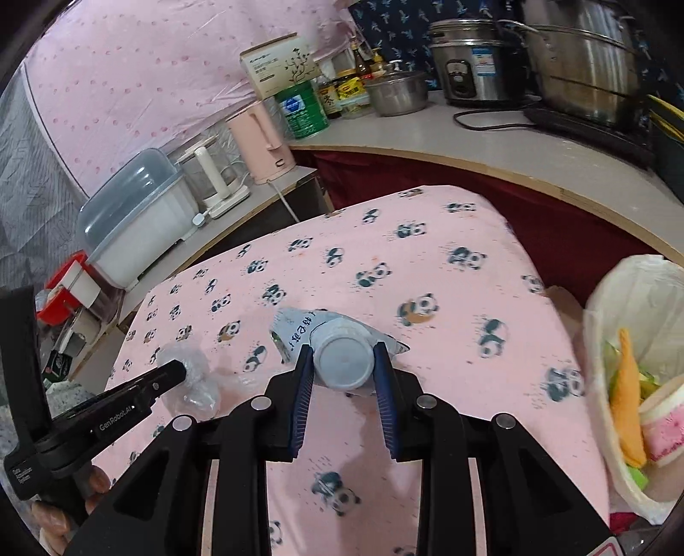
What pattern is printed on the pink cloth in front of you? Small cartoon pandas
How far back from the lens is the panda tablecloth at (449, 274) (metres)? Just the number. 0.236
Checking: how far is the flattened milk carton at (338, 342) from my camera right now (metres)? Just the number. 0.116
Now find how far the flattened milk carton at (338, 342) is from the panda tablecloth at (449, 274). Use metres. Just the number. 0.161
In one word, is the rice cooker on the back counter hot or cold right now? Unknown
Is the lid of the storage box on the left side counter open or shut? The box's lid is shut.
